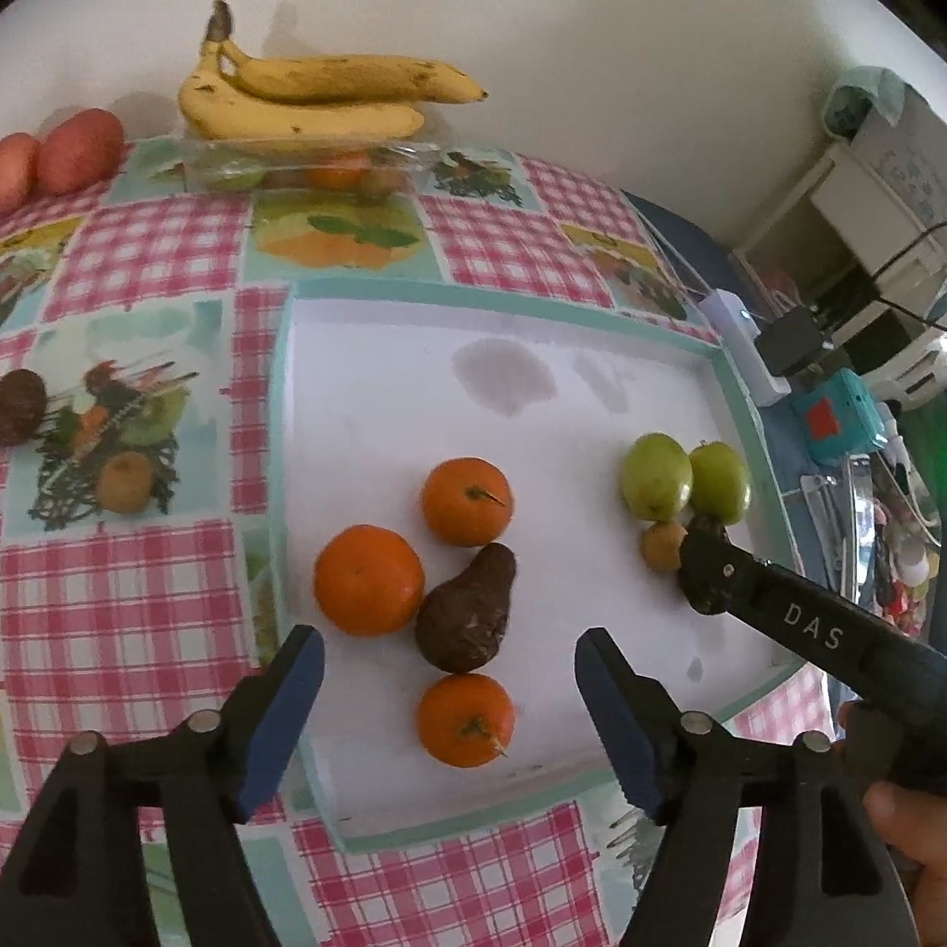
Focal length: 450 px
**If a cloth is pulled across the picture starting from the right edge, which gets covered first: the small brown fruit located at (x=128, y=478) or the dark brown wrinkled fruit located at (x=460, y=629)?**
the dark brown wrinkled fruit

**If the small brown fruit located at (x=128, y=478) were turned to face away from the dark brown wrinkled fruit located at (x=460, y=629), which way would it face in the image, left or right?**
left

